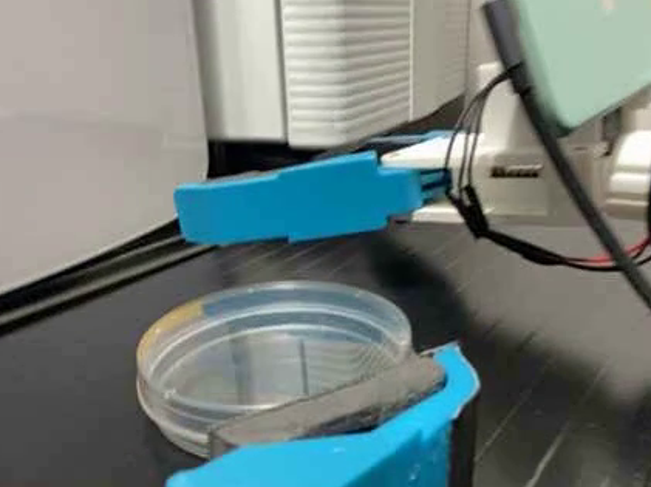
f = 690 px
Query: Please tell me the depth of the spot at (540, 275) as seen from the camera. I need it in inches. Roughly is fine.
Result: Roughly 13 inches.
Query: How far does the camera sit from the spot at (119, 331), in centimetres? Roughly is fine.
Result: Somewhere near 30 centimetres.
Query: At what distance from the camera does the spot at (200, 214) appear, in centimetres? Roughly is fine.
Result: Close to 32 centimetres.
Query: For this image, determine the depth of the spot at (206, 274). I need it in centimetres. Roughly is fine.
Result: About 36 centimetres from the camera.
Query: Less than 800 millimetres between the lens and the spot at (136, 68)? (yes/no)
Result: yes
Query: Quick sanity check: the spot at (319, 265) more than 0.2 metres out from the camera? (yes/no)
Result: yes
